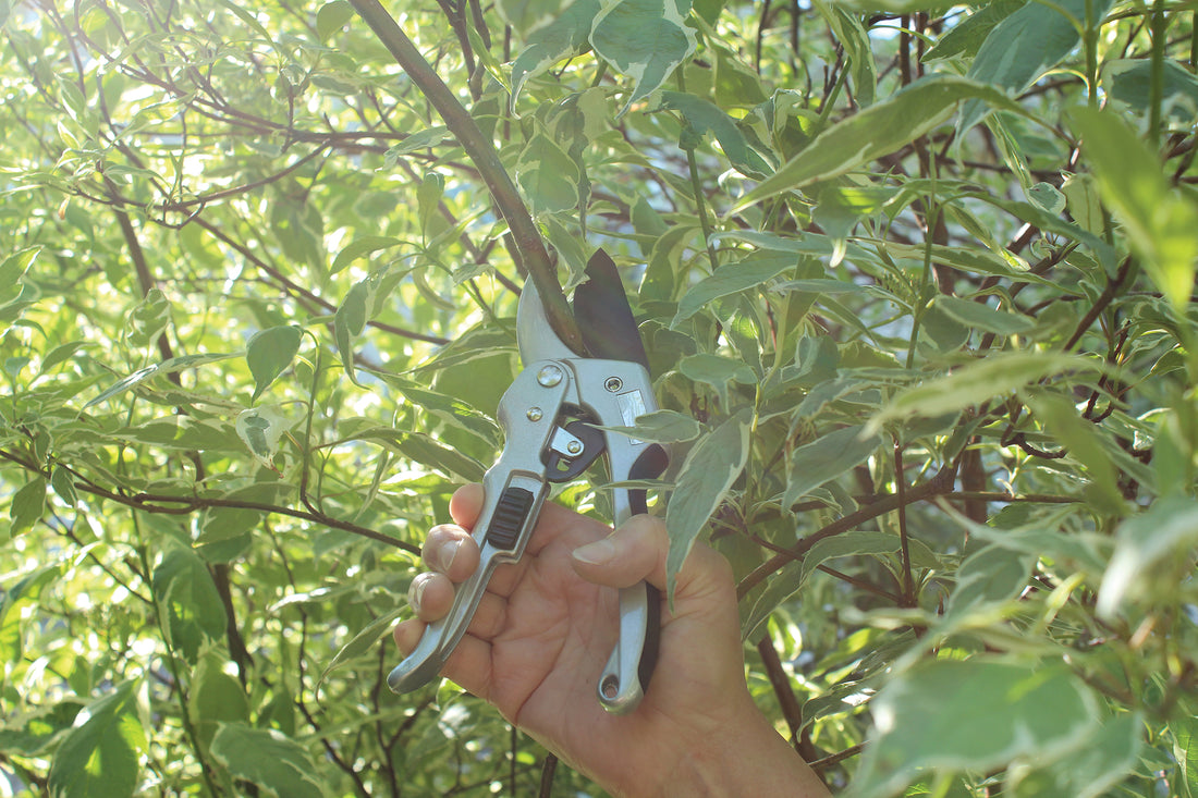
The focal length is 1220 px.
Query: How far back from the lens is the pruner handle located at (498, 515)? Report lengths in centimeters.
Result: 51.4
Query: How far back from the lens is the pruning shears located at (560, 452)? Report lengths in centimeters.
Result: 52.5
Query: How far back from the lens is the brown branch located at (230, 502)? Report lengths in centimeters.
Result: 56.5
Query: How far back from the lens is the green leaf located at (876, 133)? Report lengths in centimeters.
Result: 36.3
Query: How far back from the lens is the point at (541, 218)? Report lengths in centimeters.
Result: 50.9
